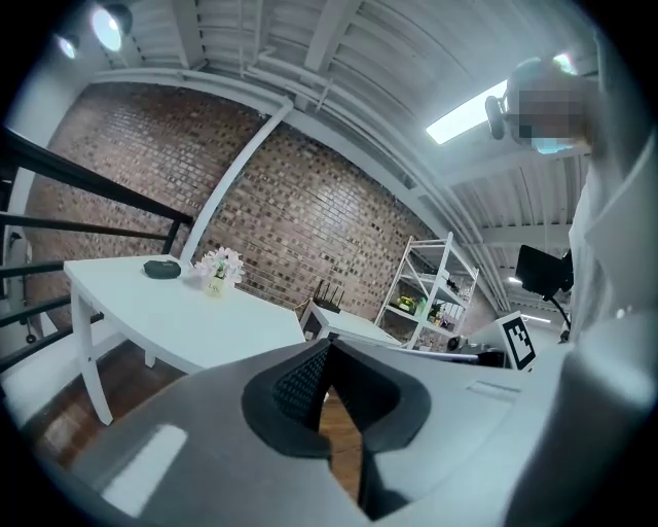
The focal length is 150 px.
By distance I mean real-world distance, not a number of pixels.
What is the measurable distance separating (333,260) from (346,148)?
1.35 meters

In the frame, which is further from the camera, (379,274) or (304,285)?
(379,274)

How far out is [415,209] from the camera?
78.78 inches

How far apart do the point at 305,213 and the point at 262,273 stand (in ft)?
2.37

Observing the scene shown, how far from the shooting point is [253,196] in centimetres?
133.2

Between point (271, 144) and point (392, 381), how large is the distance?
192.1cm

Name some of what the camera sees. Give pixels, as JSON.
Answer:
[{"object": "case", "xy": [161, 269]}]

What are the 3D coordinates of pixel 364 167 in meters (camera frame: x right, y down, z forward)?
(0.434, -1.158, 1.695)

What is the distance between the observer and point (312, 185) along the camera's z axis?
151.3 centimetres

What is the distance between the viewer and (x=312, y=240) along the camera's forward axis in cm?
154.6

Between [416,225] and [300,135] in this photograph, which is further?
[416,225]

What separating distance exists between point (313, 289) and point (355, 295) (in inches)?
19.86

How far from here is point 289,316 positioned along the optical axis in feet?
2.55

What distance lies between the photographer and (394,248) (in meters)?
1.90

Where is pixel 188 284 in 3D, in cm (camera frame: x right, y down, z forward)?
(-56.6, 9.1, 49.8)

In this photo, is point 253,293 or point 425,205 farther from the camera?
point 425,205

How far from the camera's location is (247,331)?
0.45 metres

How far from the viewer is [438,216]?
219.4 cm
